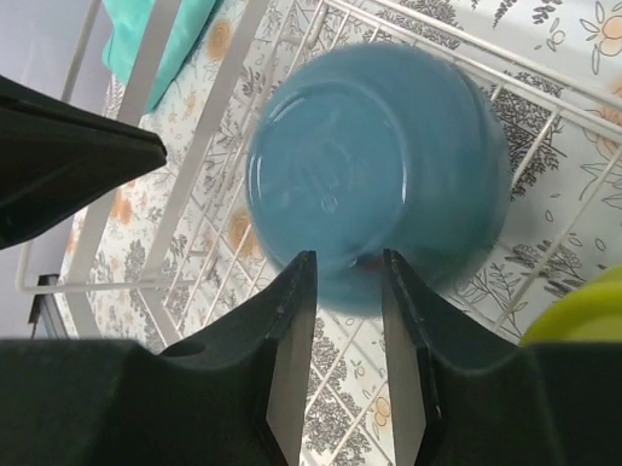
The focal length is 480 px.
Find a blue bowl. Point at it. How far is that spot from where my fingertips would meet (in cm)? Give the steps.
Where the fingertips would meet: at (348, 262), depth ~ 14.9 cm
Blue bowl: at (377, 164), depth ~ 16.0 cm
Forward = object depth - fingertip depth = 16.0 - 14.9 = 1.1 cm
Right of the fingertips ~ 1.0 cm
Down from the fingertips ~ -3.1 cm
Distance = sqrt(forward**2 + right**2 + down**2) = sqrt(1.1**2 + 1.0**2 + (-3.1)**2) = 3.4 cm
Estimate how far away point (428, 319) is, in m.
0.091
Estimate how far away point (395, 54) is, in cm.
17.4
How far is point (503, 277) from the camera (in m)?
0.229
